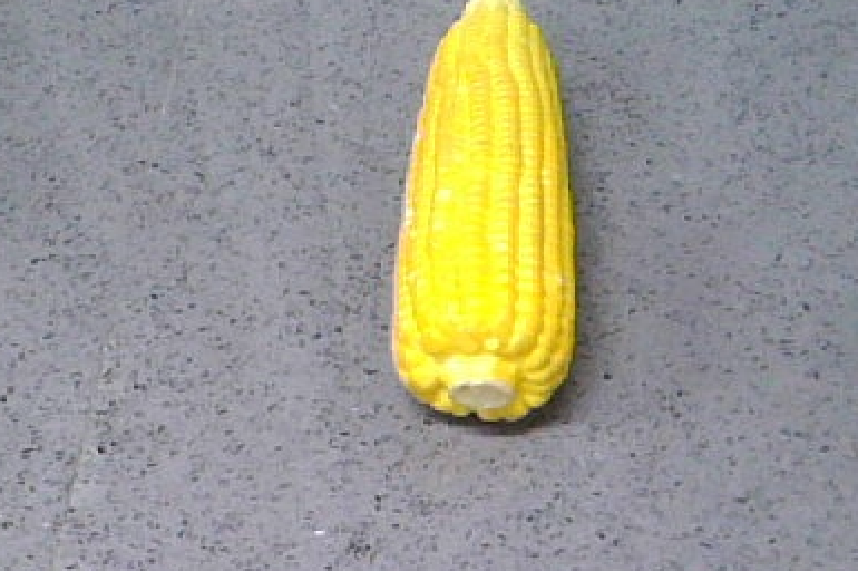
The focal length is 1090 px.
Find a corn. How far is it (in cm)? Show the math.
Location: (484, 306)
Endpoints: (404, 202), (569, 202)
Size in pixels = 569 - 404 = 165 px
Physical size ≈ 4.8 cm
Distance = focal length · physical size / size in pixels = 1090 · 4.8 / 165 = 31.7 cm
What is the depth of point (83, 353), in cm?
34.7
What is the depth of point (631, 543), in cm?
29.7
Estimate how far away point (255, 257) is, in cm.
36.8
